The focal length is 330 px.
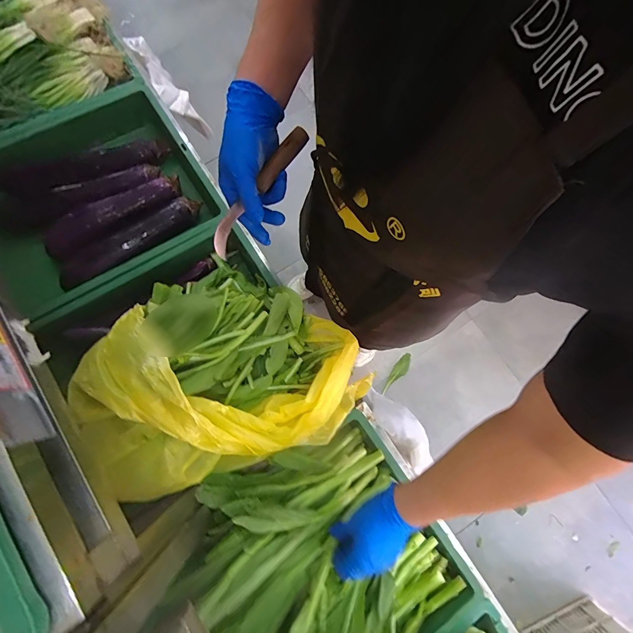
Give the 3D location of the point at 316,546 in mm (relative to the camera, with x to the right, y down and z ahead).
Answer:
(0, 325, 463)

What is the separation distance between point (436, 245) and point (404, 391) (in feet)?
3.388

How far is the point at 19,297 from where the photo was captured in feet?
2.012

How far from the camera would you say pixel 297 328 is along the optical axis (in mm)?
527

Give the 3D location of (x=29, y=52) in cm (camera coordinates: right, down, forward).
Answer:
(-52.4, -48.2, 59.7)

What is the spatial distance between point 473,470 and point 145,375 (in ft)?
1.253

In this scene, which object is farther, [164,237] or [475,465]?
[164,237]

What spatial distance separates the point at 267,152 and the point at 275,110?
1.78 inches

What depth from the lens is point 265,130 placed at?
36.3 cm

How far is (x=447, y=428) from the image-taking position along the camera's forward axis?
1.180 m

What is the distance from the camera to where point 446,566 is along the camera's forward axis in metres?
0.537

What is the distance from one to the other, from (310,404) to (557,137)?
16.72 inches

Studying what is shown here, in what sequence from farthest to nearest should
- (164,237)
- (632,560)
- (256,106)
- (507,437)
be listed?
(632,560)
(164,237)
(256,106)
(507,437)

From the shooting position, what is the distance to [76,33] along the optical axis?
62.5cm

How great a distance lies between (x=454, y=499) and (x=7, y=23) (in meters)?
1.026

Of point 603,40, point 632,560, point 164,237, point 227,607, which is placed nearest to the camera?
point 603,40

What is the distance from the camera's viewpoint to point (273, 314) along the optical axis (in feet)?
1.766

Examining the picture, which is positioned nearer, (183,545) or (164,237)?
(183,545)

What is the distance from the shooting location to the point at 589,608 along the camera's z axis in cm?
107.3

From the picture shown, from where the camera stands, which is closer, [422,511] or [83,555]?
[83,555]

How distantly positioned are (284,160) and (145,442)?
40.9 centimetres

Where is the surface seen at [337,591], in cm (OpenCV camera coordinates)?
(3.0, 38.5, 45.8)

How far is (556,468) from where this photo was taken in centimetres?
27.5
